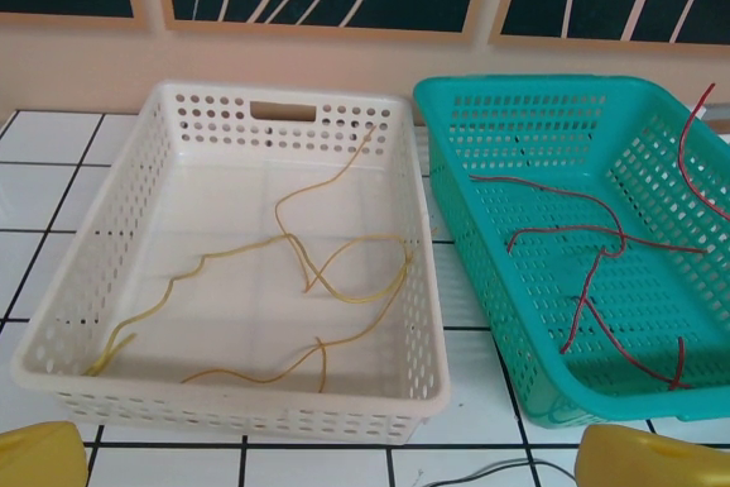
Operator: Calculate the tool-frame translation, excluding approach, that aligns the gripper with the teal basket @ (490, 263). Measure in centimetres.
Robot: right 10.9, down 7.4
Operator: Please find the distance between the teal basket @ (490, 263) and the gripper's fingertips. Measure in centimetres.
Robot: 26.5
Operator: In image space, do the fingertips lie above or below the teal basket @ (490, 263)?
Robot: below
